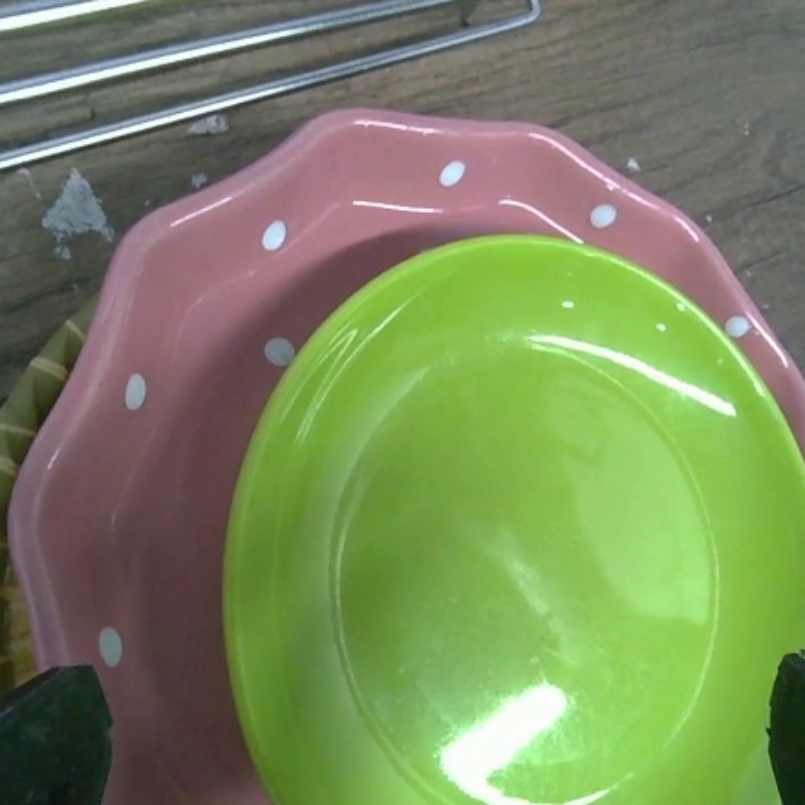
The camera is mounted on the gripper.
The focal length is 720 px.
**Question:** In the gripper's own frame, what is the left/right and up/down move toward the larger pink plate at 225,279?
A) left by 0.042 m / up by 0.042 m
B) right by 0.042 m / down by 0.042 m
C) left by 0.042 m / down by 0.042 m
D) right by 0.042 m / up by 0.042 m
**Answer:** A

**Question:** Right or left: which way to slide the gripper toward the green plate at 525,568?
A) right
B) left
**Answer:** A

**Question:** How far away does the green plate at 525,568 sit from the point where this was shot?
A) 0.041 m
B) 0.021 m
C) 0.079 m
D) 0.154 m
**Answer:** D

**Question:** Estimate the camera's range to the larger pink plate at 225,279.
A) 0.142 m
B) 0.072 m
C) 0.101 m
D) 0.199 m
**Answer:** A

